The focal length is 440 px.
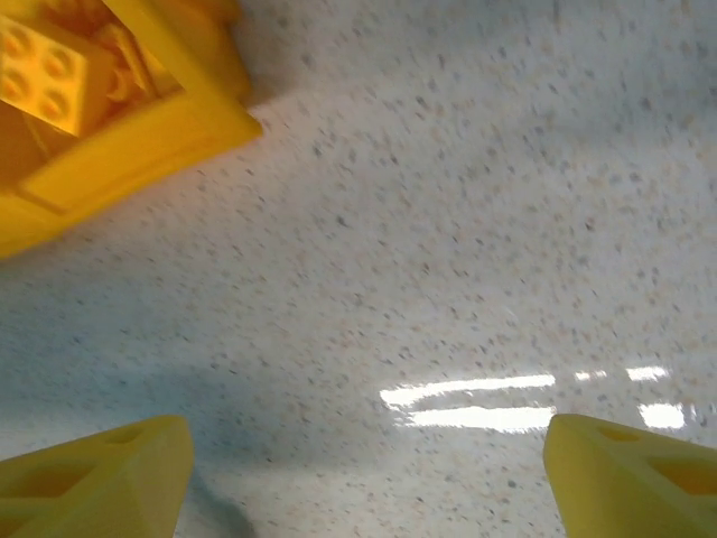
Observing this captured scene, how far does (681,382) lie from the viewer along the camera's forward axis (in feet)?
0.55

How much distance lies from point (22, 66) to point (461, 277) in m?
0.19

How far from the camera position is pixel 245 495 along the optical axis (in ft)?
0.84

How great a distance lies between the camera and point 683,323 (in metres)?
0.16

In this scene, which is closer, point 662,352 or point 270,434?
point 662,352

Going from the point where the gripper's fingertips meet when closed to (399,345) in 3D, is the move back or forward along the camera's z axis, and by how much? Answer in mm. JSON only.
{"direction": "forward", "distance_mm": 107}

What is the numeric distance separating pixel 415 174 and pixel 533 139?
46 mm

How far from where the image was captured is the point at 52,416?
29.2cm

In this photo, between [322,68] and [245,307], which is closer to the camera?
[322,68]

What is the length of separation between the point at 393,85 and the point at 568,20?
64mm

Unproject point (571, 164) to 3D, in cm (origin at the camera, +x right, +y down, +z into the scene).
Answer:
(7.8, -4.0, 16.0)

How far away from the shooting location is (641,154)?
6.01 inches

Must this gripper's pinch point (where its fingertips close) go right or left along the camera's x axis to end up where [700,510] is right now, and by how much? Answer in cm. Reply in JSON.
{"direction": "right", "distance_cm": 4.3}

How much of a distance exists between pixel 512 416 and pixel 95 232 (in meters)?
0.23

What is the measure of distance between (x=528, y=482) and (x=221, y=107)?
20.4cm

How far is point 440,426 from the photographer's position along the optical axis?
8.07 inches

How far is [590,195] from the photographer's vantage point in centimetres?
16.1

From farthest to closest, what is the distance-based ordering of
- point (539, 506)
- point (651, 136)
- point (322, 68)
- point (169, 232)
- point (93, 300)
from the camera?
1. point (93, 300)
2. point (169, 232)
3. point (539, 506)
4. point (322, 68)
5. point (651, 136)

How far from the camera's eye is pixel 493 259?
0.583 ft

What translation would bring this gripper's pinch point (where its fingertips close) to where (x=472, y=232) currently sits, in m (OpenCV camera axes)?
(0.044, -0.051, 0.084)

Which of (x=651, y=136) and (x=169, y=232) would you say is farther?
(x=169, y=232)

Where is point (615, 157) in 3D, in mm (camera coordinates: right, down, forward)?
(91, -41, 155)

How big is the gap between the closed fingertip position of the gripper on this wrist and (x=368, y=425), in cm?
13.1

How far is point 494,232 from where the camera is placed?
17.5 cm

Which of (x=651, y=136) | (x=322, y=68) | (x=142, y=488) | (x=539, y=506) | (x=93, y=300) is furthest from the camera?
(x=93, y=300)

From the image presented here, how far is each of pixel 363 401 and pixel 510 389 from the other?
6.9 centimetres

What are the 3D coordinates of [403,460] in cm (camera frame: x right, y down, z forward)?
(2.2, 9.2, 21.6)
